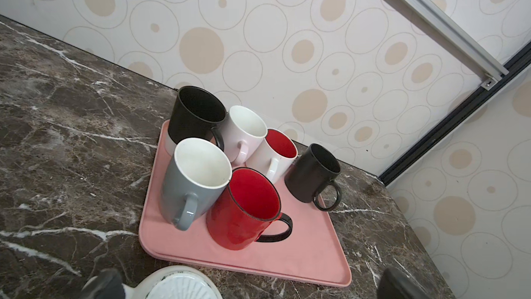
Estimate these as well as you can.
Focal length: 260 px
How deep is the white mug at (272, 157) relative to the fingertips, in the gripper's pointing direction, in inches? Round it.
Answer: 14 inches
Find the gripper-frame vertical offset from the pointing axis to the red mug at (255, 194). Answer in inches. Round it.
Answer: down: 7 inches
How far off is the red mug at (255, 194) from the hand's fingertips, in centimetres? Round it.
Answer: 32 centimetres
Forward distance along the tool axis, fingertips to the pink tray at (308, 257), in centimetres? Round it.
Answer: 25 centimetres
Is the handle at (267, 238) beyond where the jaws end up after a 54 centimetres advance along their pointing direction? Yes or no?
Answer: no
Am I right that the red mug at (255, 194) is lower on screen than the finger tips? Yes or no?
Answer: no
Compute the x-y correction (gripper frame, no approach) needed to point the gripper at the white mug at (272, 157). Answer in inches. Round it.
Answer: right: 2 inches, then down: 6 inches
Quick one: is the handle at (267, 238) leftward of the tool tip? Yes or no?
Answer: no
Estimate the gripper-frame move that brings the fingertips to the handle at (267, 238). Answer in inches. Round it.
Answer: right: 1 inch, then down: 9 inches, then forward: 9 inches
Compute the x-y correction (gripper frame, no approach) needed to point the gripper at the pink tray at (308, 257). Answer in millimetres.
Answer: right: 107 millimetres, then down: 292 millimetres
